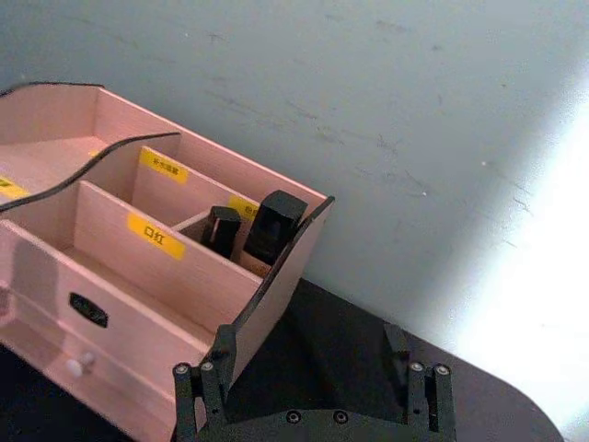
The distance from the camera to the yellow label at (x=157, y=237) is 0.256 m.
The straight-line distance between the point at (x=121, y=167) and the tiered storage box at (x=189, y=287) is 0.124 m.
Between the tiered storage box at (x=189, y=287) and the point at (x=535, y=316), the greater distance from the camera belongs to the point at (x=535, y=316).
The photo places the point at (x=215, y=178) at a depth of 0.356 m.
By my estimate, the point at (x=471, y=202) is 0.371 m from the camera.
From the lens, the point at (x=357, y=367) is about 0.344 m away.
